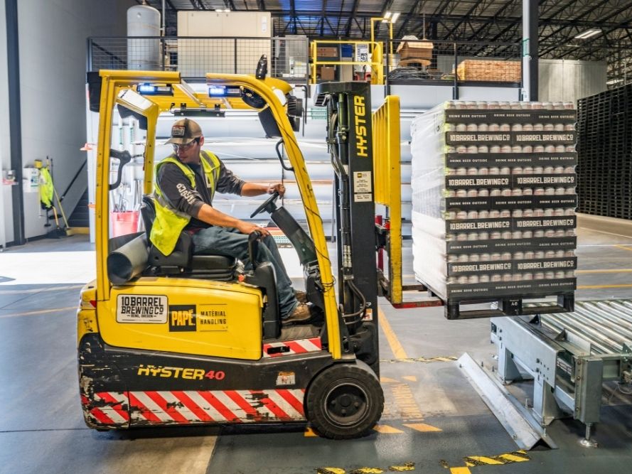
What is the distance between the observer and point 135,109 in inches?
147

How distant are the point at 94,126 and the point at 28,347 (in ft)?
31.0

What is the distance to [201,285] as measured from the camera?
132 inches

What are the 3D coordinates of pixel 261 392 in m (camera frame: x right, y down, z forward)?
(-0.34, 0.99, 3.36)

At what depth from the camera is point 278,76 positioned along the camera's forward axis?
511 inches

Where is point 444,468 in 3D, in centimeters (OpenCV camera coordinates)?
(78, 140, 316)

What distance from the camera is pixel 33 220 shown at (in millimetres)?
15418

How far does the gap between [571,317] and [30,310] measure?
22.5 ft

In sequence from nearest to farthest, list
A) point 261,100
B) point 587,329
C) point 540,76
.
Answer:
point 261,100 → point 587,329 → point 540,76

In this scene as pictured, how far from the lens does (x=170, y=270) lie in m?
3.52

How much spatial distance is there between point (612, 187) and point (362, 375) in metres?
21.9

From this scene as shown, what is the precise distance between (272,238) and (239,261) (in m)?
0.30

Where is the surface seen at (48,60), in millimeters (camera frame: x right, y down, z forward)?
(-8155, -5382, 16223)

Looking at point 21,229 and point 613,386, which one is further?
point 21,229

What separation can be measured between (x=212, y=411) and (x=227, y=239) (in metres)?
1.12

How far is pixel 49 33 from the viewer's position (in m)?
16.3

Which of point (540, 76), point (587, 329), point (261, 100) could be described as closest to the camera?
point (261, 100)

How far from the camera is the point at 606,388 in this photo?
14.0 ft

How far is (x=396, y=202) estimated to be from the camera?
3.56m

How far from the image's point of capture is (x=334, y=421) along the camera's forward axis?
3.44 meters

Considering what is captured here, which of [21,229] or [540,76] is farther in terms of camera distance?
[540,76]

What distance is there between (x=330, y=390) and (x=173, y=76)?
86.1 inches

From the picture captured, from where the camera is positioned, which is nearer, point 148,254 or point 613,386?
point 148,254
